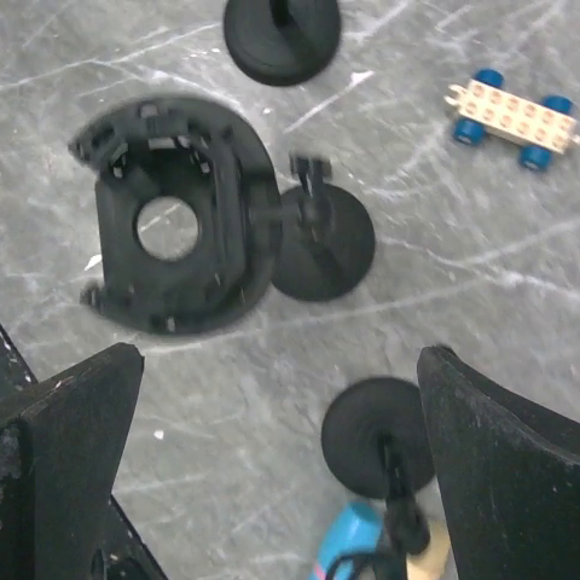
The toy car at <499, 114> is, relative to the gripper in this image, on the right.
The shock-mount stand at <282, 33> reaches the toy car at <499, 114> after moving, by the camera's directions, 7.5 inches right, 3.1 inches down and 0.8 inches back.
